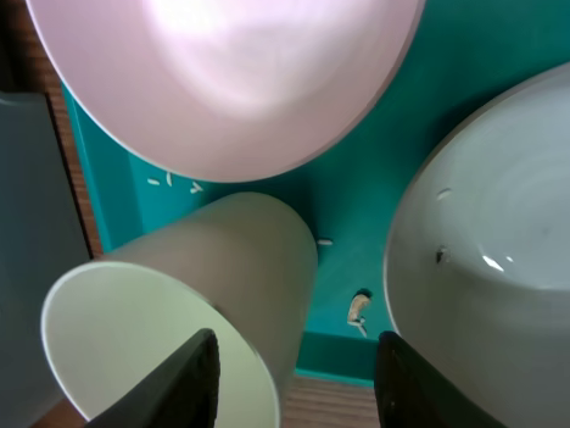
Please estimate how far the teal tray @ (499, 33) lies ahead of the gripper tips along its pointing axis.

6.9 centimetres

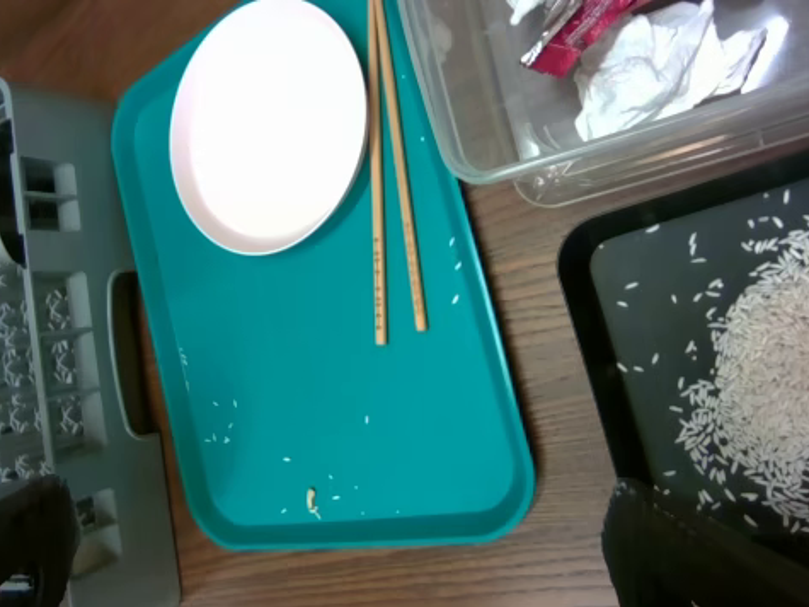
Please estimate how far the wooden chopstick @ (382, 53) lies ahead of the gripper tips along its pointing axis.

33.5 centimetres

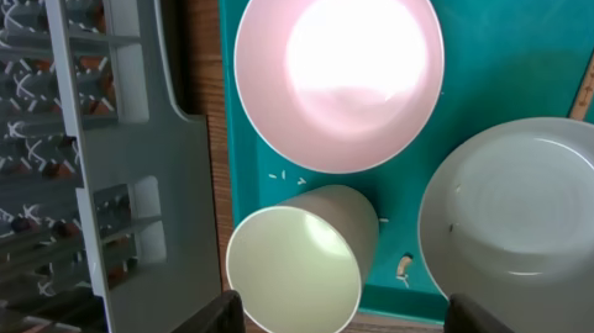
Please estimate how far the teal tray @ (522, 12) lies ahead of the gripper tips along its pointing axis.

16.9 centimetres

